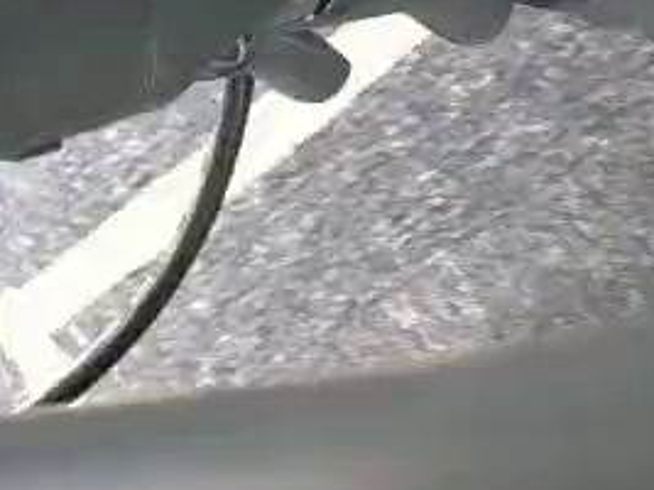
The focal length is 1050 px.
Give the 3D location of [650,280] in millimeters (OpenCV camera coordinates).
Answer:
(187, 21, 589)

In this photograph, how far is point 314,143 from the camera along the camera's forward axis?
0.699 meters

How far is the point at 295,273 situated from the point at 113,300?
0.153 m

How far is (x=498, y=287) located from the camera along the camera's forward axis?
63.6 cm

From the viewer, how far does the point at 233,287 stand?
73.2cm

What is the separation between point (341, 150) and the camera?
689 millimetres

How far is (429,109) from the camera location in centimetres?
65.7

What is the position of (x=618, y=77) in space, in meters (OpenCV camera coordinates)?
(0.169, -0.097, 0.594)

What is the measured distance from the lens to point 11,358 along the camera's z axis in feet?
2.738

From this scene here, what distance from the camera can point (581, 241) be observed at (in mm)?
609

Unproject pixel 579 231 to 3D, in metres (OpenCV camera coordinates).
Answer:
(0.150, -0.008, 0.610)

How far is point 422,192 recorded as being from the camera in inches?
26.00

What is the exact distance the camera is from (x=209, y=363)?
0.747m

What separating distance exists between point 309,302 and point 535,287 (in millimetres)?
157
